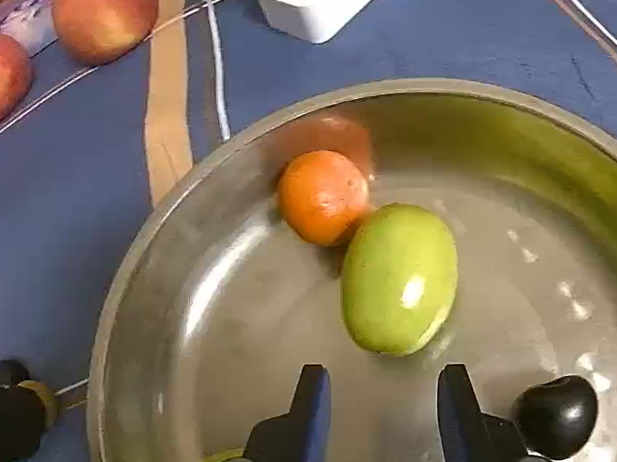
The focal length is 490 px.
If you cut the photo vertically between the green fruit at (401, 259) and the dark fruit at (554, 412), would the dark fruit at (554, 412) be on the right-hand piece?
yes
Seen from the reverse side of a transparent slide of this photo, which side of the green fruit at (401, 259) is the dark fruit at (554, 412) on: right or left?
left
